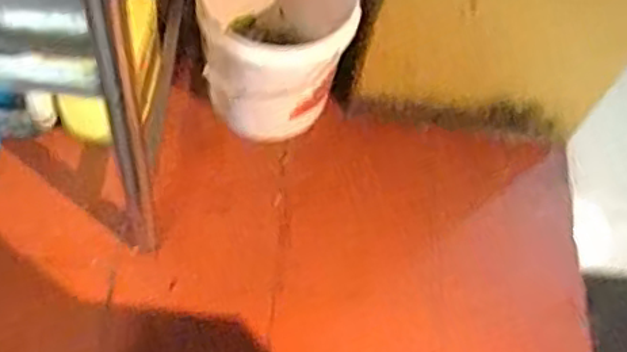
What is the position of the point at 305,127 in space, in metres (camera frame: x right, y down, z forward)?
(-0.018, -0.099, 1.605)

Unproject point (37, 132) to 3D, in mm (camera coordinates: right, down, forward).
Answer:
(-557, -89, 1522)

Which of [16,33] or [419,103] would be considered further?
[419,103]

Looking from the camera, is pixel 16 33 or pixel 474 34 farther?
pixel 474 34

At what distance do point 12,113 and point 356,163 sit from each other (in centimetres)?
71.0

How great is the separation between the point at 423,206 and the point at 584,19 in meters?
0.470

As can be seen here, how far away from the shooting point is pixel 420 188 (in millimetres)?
1630

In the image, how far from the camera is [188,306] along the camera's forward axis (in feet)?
4.803

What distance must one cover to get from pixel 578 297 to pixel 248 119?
0.732 meters

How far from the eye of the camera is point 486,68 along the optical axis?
5.077 feet

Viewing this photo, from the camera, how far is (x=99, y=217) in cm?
152.1

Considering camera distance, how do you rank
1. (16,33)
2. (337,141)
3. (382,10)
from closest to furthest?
(16,33)
(382,10)
(337,141)

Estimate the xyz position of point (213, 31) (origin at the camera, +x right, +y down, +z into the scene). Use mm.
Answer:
(-188, -270, 1441)

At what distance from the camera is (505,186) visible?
5.328 ft

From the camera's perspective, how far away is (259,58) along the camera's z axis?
144.7 centimetres

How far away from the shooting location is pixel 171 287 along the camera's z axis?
1474 millimetres

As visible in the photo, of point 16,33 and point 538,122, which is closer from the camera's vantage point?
point 16,33

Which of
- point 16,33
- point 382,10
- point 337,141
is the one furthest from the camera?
point 337,141

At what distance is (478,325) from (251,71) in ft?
2.195

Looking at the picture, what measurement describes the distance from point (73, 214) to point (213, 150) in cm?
30.9

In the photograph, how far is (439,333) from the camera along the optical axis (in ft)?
5.072

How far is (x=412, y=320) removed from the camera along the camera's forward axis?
5.092 ft

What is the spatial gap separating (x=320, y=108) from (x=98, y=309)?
0.595 m
